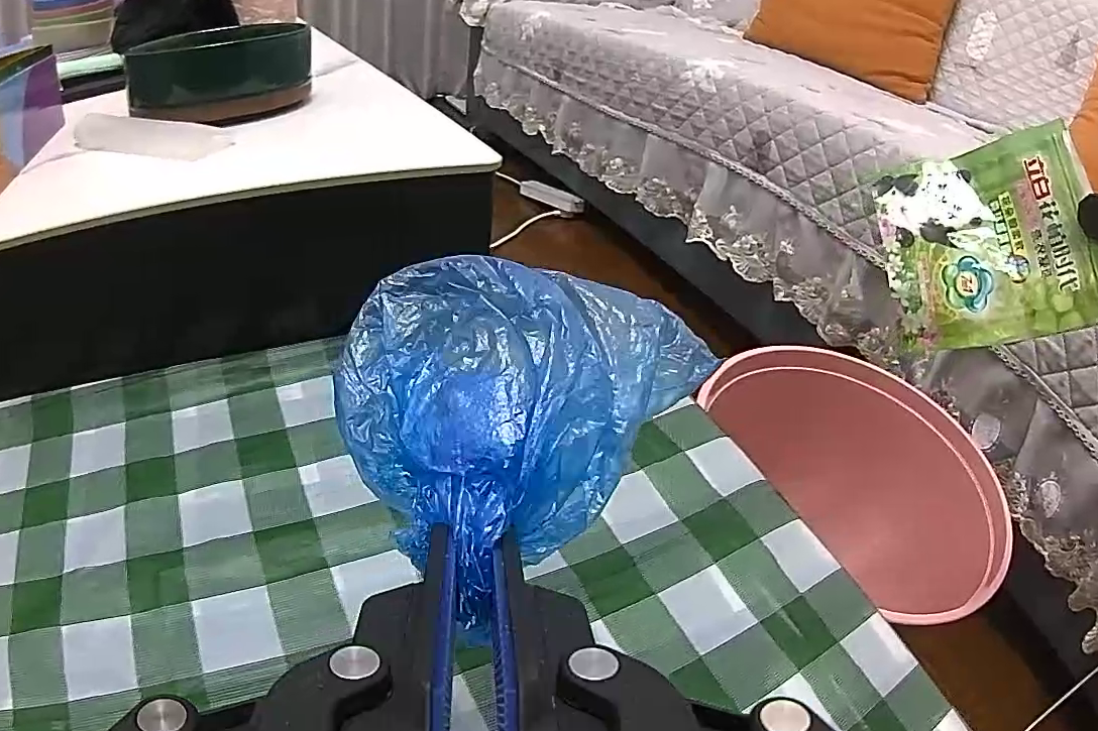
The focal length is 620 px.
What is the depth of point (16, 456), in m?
0.260
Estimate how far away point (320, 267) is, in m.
0.315
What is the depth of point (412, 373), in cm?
13.2
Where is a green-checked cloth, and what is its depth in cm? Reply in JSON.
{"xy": [12, 551], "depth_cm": 21.6}
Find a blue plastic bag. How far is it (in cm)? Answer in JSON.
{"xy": [495, 391], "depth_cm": 12.6}
